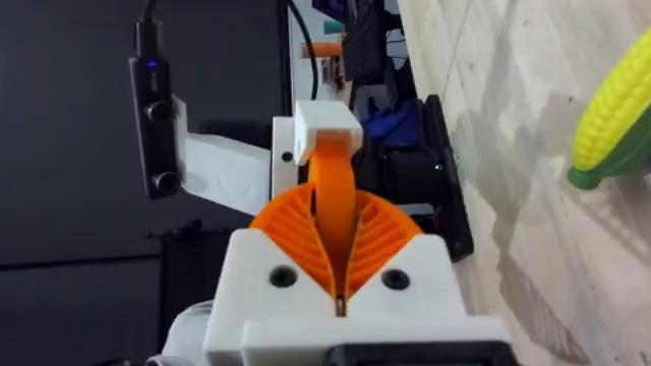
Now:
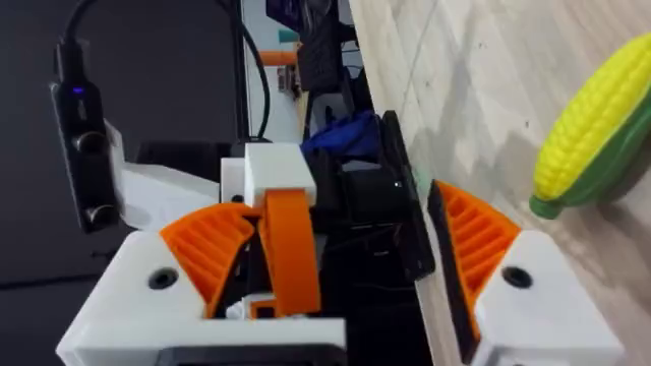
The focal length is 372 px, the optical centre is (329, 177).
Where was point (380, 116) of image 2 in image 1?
[423, 101]
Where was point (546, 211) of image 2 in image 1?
[584, 183]
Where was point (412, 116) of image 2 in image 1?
[455, 99]
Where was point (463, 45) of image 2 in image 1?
[505, 20]
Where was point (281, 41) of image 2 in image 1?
[326, 32]
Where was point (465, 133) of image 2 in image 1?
[507, 113]
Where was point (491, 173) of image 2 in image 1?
[533, 151]
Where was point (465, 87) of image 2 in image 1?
[509, 67]
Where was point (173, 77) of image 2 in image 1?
[222, 69]
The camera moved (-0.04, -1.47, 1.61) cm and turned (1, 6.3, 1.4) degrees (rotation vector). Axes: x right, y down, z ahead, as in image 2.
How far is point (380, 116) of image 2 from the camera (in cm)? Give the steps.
In image 1: (423, 101)
Lens distortion: small
Corrected for the turn = (423, 101) rotated by (-1, -6.3, -1.4) degrees = (379, 108)
Parallax in y = 108 - 116 = -8 px, too small to triangulate
Depth ≈ 50.6 cm
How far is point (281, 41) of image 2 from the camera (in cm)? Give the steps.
In image 1: (326, 32)
Lens distortion: small
Corrected for the turn = (326, 32) rotated by (-1, -6.3, -1.4) degrees = (282, 39)
Parallax in y = 39 - 41 = -2 px, too small to triangulate
Depth ≈ 225.5 cm
